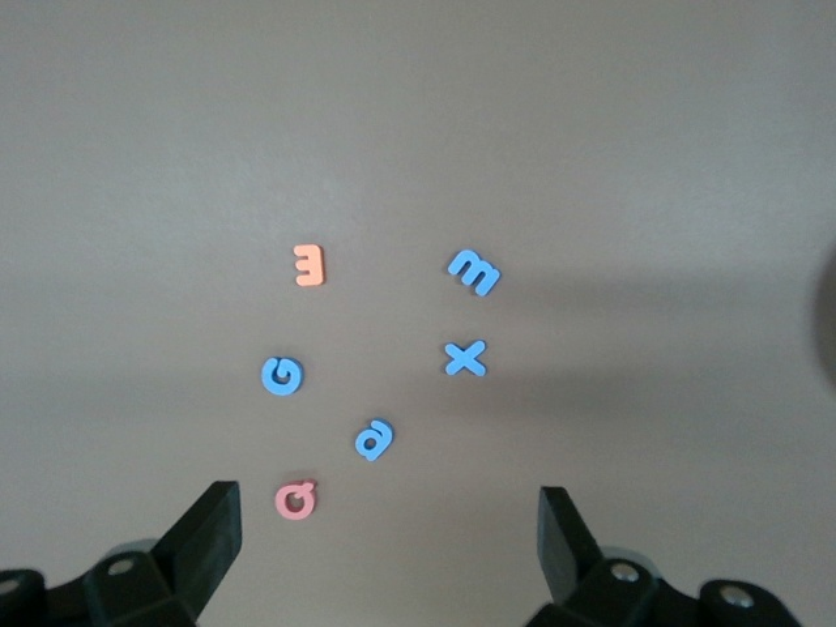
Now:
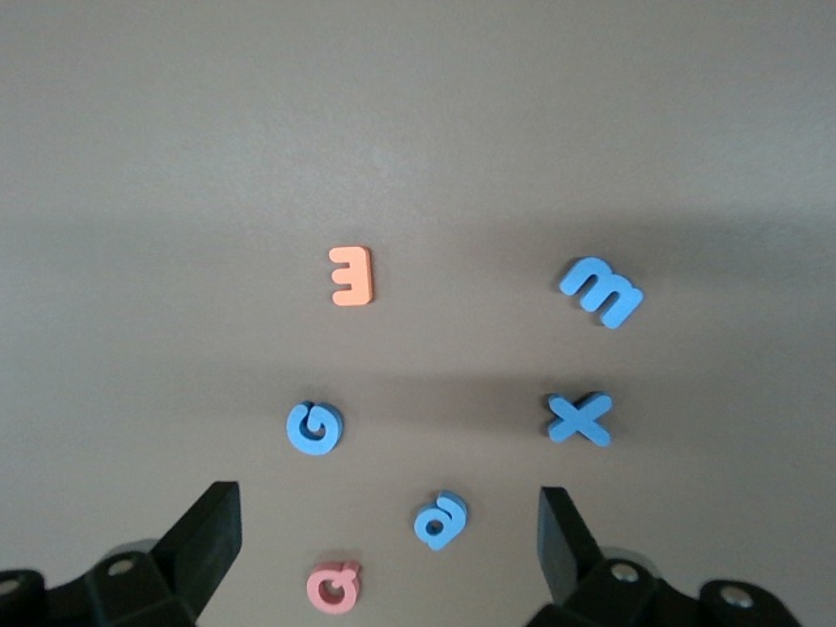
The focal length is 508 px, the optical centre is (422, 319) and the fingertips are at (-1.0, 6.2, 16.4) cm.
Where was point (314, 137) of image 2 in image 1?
[283, 172]
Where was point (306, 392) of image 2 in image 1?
[276, 349]
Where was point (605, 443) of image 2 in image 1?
[482, 374]
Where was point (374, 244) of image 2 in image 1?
[324, 244]
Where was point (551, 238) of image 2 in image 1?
[442, 238]
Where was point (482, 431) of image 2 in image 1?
[401, 371]
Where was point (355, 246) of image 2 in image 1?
[312, 244]
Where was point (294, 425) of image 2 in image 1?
[267, 373]
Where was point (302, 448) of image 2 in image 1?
[273, 391]
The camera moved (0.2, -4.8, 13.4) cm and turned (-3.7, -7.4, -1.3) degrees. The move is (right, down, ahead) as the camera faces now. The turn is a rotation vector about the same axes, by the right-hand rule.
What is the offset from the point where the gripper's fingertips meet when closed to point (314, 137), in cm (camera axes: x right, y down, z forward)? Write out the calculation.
Same point in image 1: (283, 172)
Lens distortion: small
With the camera's turn undone = (283, 172) rotated by (3.7, 7.4, 1.3) degrees = (353, 138)
Shift in x = 353 − 314 = 39 px
Pixels from centre = 353 − 422 = -69 px
Depth = (focal length × move right − pixels from centre × move ahead) ÷ shift = (508 × 0.2 − (-69) × 13.4) ÷ 39 = (101.6 − (-924.6)) ÷ 39 = 1026.2 ÷ 39 = 26.3 cm
Right of the camera = (x − centre x) × depth ÷ focal length = (314 − 422) × 26.3 ÷ 508 = -5.6 cm
Down from the camera = (y − centre y) × depth ÷ focal length = (137 − 319) × 26.3 ÷ 508 = -9.4 cm
Offset = (right, down, depth) − fingertips = (-5.6, -9.4, 26.3) − (-1.0, 6.2, 16.4) = (-4.6, -15.6, 9.9) cm
If I closed now, would that point be between the fingertips? no
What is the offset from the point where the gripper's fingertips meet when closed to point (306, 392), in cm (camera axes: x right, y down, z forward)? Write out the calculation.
Same point in image 1: (276, 349)
Lens distortion: small
With the camera's turn undone = (276, 349) rotated by (3.7, 7.4, 1.3) degrees = (345, 313)
Shift in y = 313 − 392 = -79 px
Pixels from centre = 313 − 319 = -6 px
Depth = (focal length × move down − pixels from centre × move ahead) ÷ shift = (508 × (-4.8) − (-6) × 13.4) ÷ (-79) = (-2438.4 − (-80.4)) ÷ (-79) = -2358 ÷ (-79) = 29.8 cm
Right of the camera = (x − centre x) × depth ÷ focal length = (306 − 422) × 29.8 ÷ 508 = -6.8 cm
Down from the camera = (y − centre y) × depth ÷ focal length = (392 − 319) × 29.8 ÷ 508 = 4.3 cm
Offset = (right, down, depth) − fingertips = (-6.8, 4.3, 29.8) − (-1.0, 6.2, 16.4) = (-5.8, -1.9, 13.4) cm
If I closed now, would that point be between the fingertips? no
